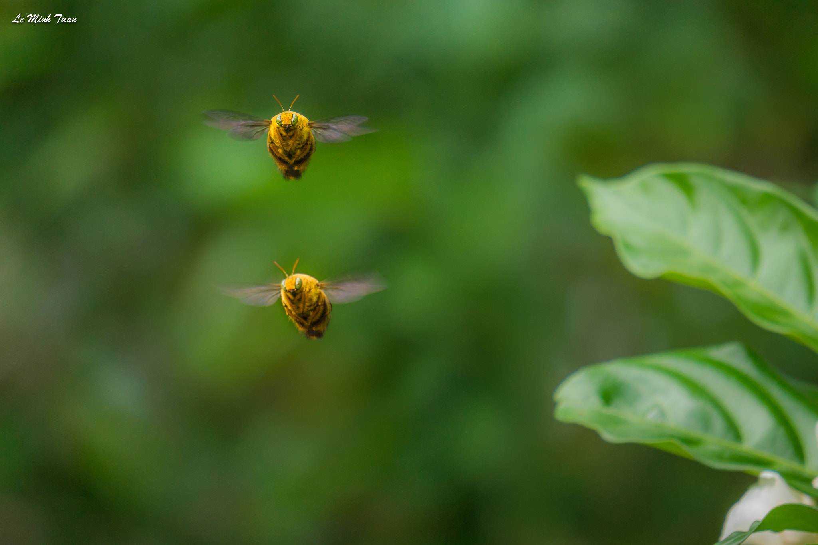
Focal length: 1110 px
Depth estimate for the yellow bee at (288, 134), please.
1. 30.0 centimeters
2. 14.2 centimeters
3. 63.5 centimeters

1

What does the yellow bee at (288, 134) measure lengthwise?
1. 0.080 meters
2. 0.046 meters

2

